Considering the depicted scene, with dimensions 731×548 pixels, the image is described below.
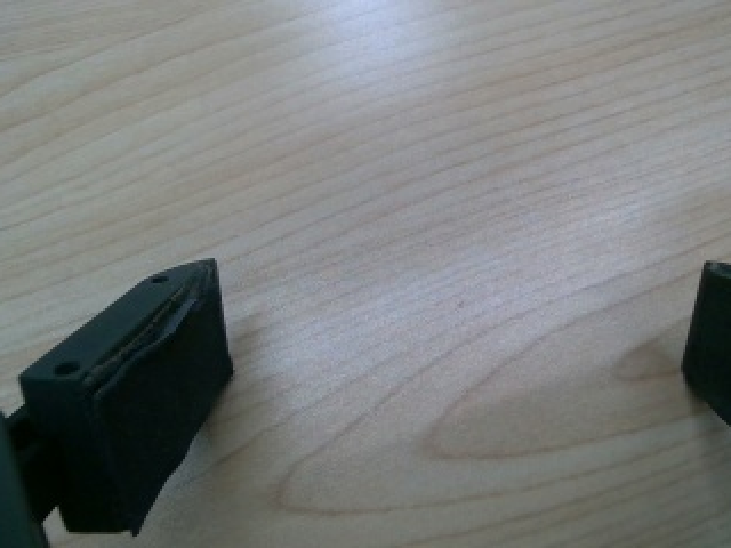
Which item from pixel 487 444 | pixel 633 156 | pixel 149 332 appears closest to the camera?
pixel 149 332

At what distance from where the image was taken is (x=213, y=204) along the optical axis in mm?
117

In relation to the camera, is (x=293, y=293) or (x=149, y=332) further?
(x=293, y=293)

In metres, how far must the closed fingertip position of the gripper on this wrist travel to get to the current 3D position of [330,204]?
0.03

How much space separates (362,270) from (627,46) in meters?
0.10

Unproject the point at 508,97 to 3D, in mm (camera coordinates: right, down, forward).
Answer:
(37, -45, 124)

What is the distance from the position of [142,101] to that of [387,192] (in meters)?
0.07

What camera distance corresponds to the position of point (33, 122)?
132mm

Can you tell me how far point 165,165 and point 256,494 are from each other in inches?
3.10

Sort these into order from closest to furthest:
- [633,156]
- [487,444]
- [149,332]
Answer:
[149,332] → [487,444] → [633,156]

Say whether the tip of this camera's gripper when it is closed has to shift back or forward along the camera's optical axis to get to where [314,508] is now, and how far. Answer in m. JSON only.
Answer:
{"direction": "back", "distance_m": 0.022}

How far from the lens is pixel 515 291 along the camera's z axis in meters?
0.10

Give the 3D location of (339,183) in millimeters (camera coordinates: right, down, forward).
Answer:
(-6, -21, 117)

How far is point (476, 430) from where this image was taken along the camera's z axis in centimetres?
9.2

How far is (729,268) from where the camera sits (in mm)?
73

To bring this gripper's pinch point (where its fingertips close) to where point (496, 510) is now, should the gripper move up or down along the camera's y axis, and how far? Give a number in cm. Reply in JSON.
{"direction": "down", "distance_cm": 4.0}

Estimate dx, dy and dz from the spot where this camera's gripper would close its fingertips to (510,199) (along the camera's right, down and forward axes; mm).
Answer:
(15, -19, 1)

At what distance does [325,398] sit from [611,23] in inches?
4.98

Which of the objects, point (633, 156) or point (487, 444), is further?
point (633, 156)

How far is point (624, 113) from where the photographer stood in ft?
0.39

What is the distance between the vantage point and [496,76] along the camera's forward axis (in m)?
0.13

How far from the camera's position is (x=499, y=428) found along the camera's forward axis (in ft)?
0.30

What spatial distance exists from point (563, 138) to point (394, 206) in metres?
0.05

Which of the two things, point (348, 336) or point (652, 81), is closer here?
point (348, 336)

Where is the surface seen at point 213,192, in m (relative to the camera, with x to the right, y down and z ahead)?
(-0.035, -0.019, 0.119)

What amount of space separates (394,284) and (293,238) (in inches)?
0.98

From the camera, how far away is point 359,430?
0.307 ft
